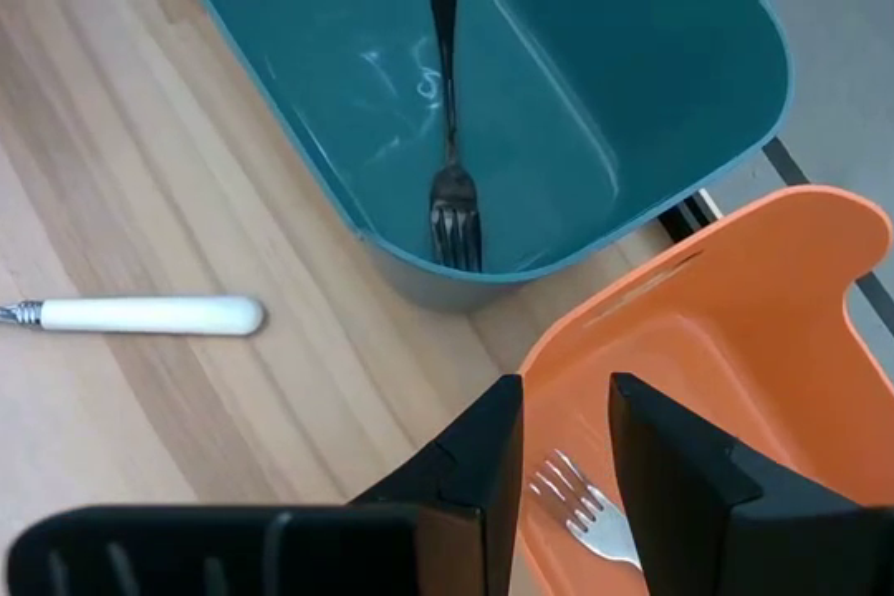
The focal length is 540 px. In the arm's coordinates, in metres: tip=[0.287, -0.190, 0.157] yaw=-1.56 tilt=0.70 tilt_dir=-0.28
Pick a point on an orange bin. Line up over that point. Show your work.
Orange bin: pixel (773, 358)
Spot straight below the gripper: (465, 436)
Offset right in the picture ≈ 0.155 m
Offset up in the picture ≈ 0.039 m
Picture right, in the arm's axes = (cos(yaw), sin(yaw)) = (cos(-1.56), sin(-1.56)) = (0.011, -1.000)
Picture up, in the arm's axes = (-sin(yaw), cos(yaw)) = (1.000, 0.011)
Move = offset right * picture right + offset up * picture up = 0.155 * (0.011, -1.000) + 0.039 * (1.000, 0.011) = (0.041, -0.155) m
Target = tip + move = (0.287, -0.190) + (0.041, -0.155) = (0.328, -0.345) m
Length of the move = sqrt(0.041^2 + (-0.155)^2) = 0.160 m
Lined up to begin with (within 0.02 m)? 0.160 >= 0.02, so no
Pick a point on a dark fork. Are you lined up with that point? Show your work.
Dark fork: pixel (449, 149)
Spot straight below the gripper: (465, 436)
Offset right in the picture ≈ -0.015 m
Offset up in the picture ≈ 0.150 m
Picture right, in the arm's axes = (cos(yaw), sin(yaw)) = (cos(-1.56), sin(-1.56)) = (0.011, -1.000)
Picture up, in the arm's axes = (-sin(yaw), cos(yaw)) = (1.000, 0.011)
Move = offset right * picture right + offset up * picture up = -0.015 * (0.011, -1.000) + 0.150 * (1.000, 0.011) = (0.150, 0.017) m
Target = tip + move = (0.287, -0.190) + (0.150, 0.017) = (0.437, -0.173) m
Length of the move = sqrt(0.150^2 + 0.017^2) = 0.151 m
Lined up (within 0.02 m)? 0.151 >= 0.02, so no
